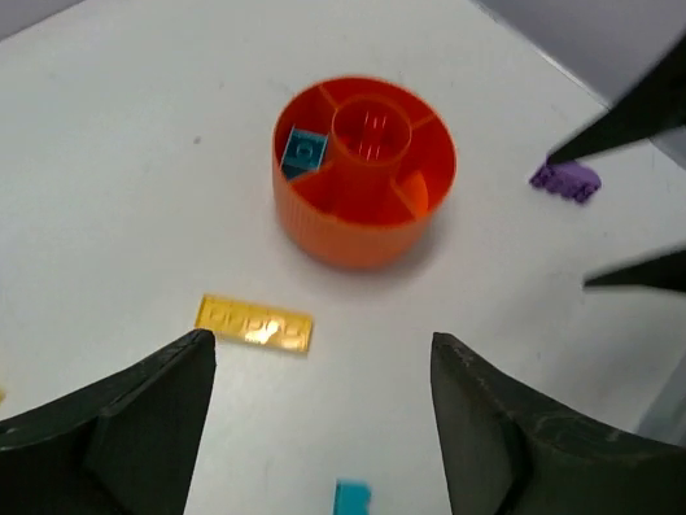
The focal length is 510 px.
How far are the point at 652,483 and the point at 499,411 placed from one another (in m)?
0.04

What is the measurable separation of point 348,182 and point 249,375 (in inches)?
6.96

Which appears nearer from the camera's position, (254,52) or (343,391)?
(343,391)

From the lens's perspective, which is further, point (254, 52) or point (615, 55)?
point (615, 55)

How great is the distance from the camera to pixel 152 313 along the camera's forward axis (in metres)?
0.43

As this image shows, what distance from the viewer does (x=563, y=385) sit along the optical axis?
452 mm

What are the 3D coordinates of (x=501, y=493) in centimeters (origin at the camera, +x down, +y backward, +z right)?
(3.9, -8.1, 2.6)

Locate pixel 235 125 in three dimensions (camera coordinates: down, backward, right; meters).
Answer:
(-0.132, -0.516, -0.108)

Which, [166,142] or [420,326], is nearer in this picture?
[420,326]

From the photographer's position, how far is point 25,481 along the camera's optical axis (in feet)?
0.20

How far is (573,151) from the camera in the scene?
290 mm

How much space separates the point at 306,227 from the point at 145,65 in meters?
0.28

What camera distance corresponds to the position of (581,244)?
516 mm

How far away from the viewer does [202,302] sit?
1.396 ft

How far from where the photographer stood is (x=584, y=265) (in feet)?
1.66

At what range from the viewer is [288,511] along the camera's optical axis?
14.92 inches

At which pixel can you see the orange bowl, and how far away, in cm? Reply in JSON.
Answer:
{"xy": [349, 236], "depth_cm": 39.3}

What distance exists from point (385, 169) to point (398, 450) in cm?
22.6
